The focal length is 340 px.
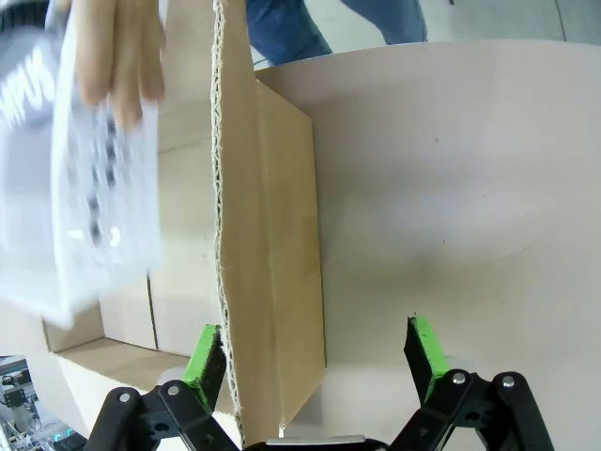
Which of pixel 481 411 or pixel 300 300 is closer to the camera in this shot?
pixel 481 411

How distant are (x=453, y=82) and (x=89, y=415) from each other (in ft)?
1.869

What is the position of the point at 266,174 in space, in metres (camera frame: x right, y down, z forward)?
(-0.021, -0.035, 0.201)

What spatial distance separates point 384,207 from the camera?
0.285 m

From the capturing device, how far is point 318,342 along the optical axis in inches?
11.56

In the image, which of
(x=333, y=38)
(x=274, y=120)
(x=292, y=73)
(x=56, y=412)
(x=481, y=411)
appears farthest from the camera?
(x=333, y=38)

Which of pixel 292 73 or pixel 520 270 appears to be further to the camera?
pixel 292 73

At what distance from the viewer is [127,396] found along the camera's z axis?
0.089 m

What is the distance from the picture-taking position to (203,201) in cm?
35.2

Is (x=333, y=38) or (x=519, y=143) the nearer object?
(x=519, y=143)

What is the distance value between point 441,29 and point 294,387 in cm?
119.2

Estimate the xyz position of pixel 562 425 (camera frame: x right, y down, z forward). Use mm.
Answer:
(257, 189, 223)

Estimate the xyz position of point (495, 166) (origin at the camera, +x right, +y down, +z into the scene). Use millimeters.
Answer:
(162, -55, 248)

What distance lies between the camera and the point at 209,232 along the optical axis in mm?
349

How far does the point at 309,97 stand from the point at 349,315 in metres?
0.207

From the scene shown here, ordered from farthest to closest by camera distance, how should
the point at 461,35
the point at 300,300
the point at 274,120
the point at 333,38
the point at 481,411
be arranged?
the point at 333,38 → the point at 461,35 → the point at 300,300 → the point at 274,120 → the point at 481,411

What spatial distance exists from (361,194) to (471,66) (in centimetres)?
15.6

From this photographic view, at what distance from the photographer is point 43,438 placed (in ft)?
4.423

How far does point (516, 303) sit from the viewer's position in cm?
24.5

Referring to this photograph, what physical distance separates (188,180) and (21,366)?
2.118 m

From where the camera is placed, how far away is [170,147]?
364 mm

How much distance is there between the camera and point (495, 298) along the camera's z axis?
252mm

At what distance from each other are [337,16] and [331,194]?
114.1 centimetres
